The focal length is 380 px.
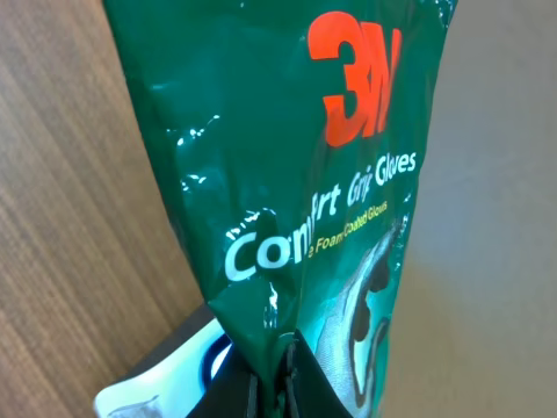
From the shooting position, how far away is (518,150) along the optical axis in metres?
0.190

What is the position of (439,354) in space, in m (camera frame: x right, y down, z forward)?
(0.109, 0.099, 0.257)

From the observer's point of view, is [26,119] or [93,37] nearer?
[26,119]

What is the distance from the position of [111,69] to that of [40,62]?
0.050 meters

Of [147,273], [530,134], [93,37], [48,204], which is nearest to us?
[530,134]

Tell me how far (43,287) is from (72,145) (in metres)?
0.090

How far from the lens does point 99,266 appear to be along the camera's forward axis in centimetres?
21.8

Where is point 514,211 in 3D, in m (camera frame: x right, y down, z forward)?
(0.125, 0.002, 0.201)

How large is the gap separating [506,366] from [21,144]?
1.048ft

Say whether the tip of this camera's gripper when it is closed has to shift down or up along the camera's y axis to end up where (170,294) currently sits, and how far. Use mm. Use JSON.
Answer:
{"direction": "down", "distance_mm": 21}

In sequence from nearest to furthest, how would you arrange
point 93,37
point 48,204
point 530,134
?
point 530,134
point 48,204
point 93,37

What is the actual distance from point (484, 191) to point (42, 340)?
0.242 meters

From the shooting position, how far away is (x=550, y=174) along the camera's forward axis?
0.187 meters

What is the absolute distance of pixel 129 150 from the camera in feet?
0.858

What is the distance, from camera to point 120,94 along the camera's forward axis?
10.71 inches

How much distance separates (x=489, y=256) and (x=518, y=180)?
47 millimetres

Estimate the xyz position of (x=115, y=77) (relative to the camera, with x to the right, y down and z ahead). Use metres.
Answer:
(-0.121, -0.098, 0.275)

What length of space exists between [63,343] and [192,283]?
0.087 metres

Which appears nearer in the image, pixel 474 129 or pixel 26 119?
pixel 474 129

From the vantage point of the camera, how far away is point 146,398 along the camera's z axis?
6.42 inches

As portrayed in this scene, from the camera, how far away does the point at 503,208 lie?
20.4cm

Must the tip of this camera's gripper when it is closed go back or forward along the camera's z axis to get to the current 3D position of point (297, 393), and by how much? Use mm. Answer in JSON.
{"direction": "back", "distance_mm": 31}

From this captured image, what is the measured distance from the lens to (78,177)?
0.227 meters

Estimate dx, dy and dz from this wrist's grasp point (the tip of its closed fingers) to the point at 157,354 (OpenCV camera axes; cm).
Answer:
(-6.8, 5.0, 12.1)

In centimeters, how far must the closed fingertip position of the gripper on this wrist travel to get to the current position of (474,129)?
16.4

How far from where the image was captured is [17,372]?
0.172 metres

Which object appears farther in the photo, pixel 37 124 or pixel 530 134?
pixel 37 124
